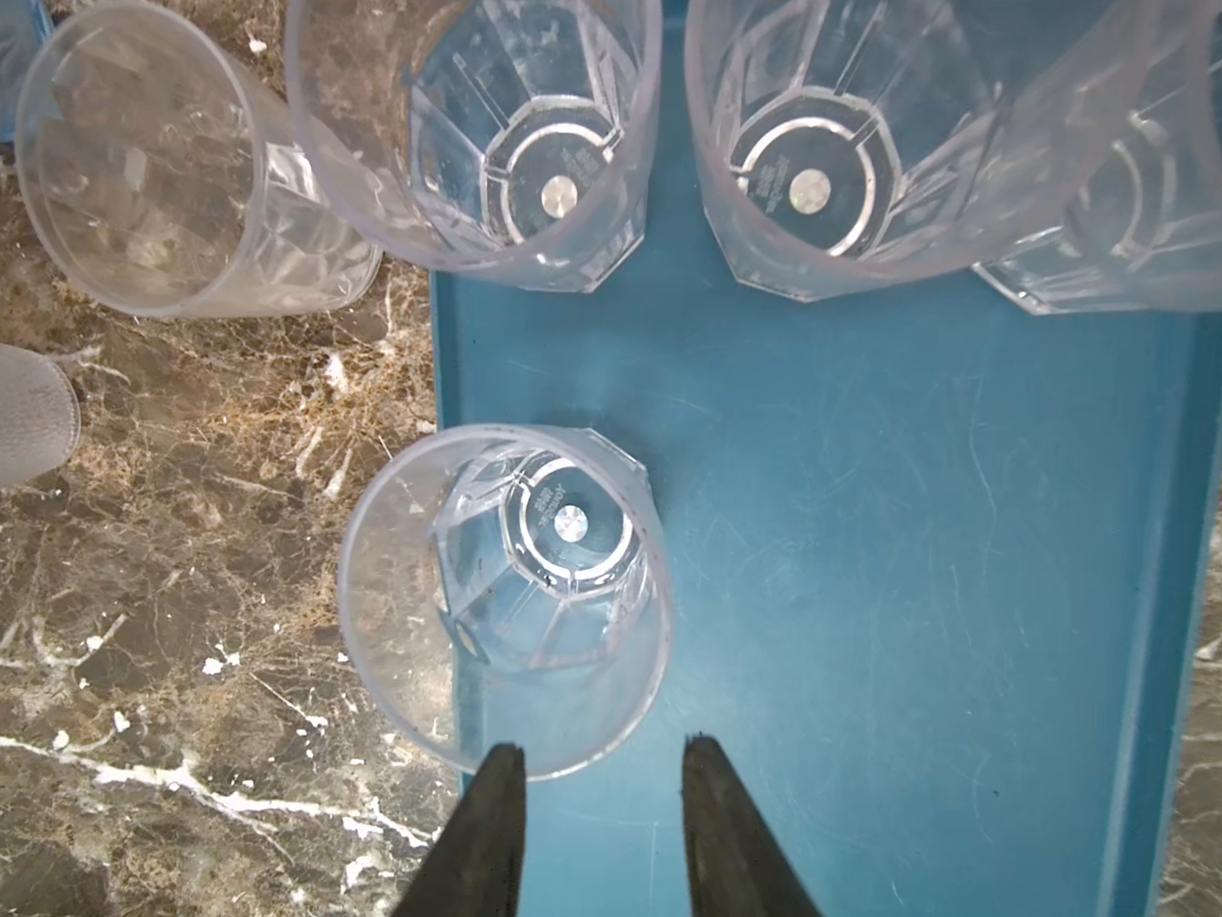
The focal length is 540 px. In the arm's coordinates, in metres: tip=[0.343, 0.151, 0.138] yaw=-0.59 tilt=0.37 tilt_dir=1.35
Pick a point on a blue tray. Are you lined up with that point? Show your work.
Blue tray: at (934, 472)
Spot straight below the gripper: (647, 565)
Gap right in the picture ≈ 0.104 m
Gap up in the picture ≈ 0.036 m
Picture right, in the arm's axes = (cos(yaw), sin(yaw)) = (cos(-0.59), sin(-0.59)) = (0.831, -0.556)
Picture up, in the arm's axes = (-sin(yaw), cos(yaw)) = (0.556, 0.831)
Move = gap right × picture right + gap up × picture up = 0.104 × (0.831, -0.556) + 0.036 × (0.556, 0.831) = (0.106, -0.028) m
Goal = tip + move = (0.343, 0.151) + (0.106, -0.028) = (0.449, 0.123) m
Length of the move = √(0.106² + (-0.028)²) = 0.110 m
Lined up (within 0.02 m)? 0.110 ≥ 0.02, so no
